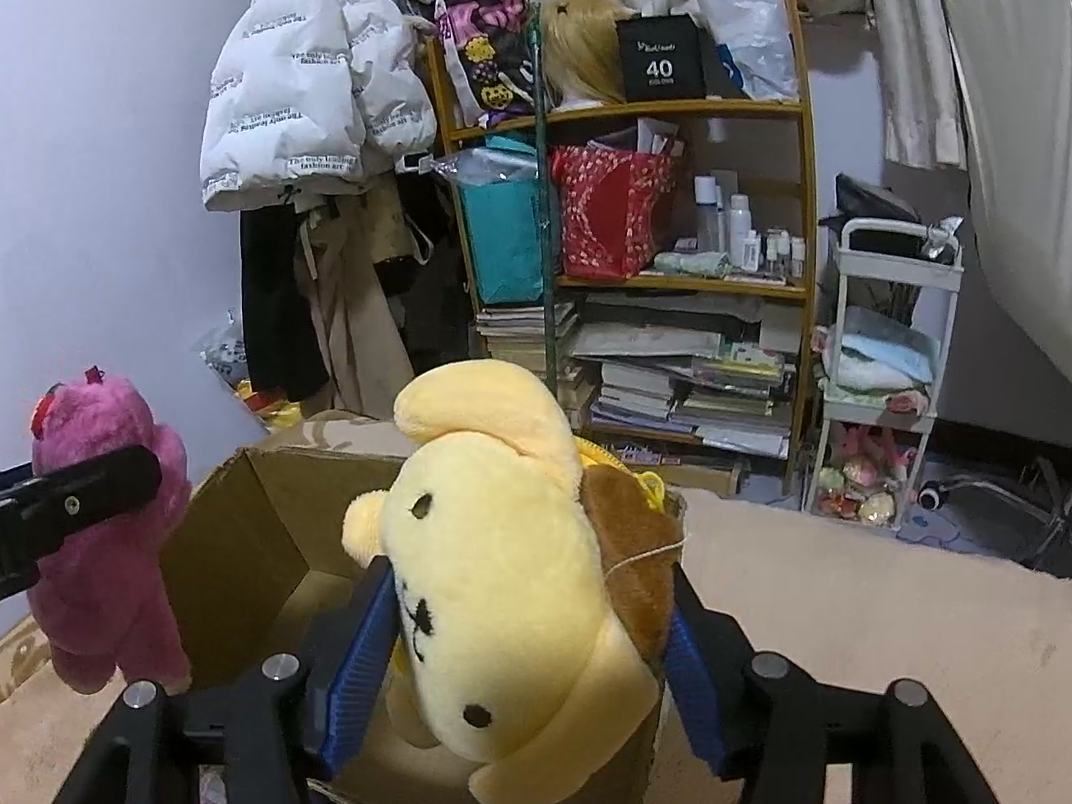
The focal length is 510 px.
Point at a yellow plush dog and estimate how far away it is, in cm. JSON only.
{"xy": [501, 591], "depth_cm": 9.8}
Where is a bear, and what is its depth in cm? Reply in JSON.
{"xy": [106, 550], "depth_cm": 11.7}
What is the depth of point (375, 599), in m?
0.10
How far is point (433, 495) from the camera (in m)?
0.11
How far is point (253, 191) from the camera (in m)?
0.71
